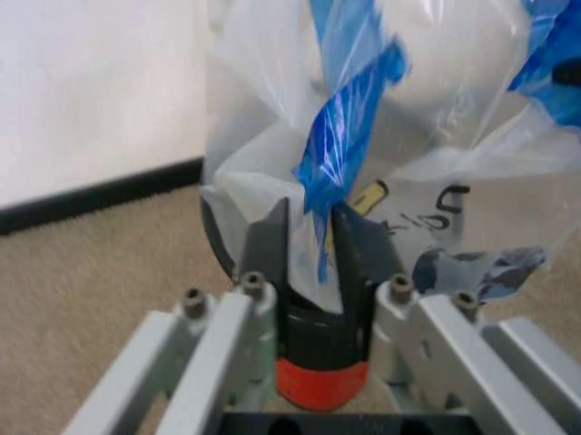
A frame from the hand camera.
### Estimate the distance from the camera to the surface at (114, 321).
47.9 centimeters or so.

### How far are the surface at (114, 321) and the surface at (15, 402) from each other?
Somewhere around 14.2 centimeters.

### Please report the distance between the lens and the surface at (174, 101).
Approximately 51.6 centimeters.

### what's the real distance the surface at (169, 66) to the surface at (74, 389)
About 39.6 centimeters apart.

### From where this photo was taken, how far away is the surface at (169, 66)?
Depth: 48.0 centimeters.

